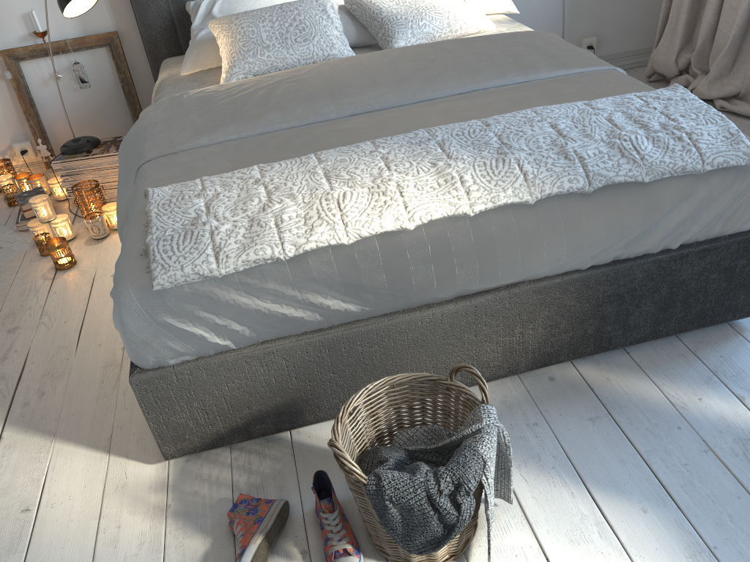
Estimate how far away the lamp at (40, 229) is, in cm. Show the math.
Endpoints: (27, 222), (55, 235)
Actual size ≈ 12.8 cm
Size in pixels = √((55 − 27)² + (235 − 222)²) = 31 px
Focal length ≈ 650 px
Depth = focal length × actual size ÷ size in pixels = 650 × 12.8 ÷ 31 = 268.4 cm
